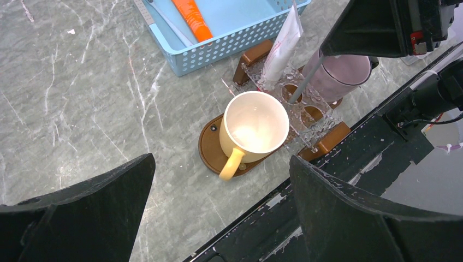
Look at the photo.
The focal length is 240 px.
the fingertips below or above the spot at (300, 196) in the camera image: above
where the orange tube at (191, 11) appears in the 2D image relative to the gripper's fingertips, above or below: above
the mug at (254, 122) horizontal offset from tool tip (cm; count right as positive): 3.9
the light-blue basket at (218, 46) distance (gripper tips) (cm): 30.1
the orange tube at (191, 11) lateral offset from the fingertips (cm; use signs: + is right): -7.4
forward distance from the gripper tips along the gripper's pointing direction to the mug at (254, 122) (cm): 15.4
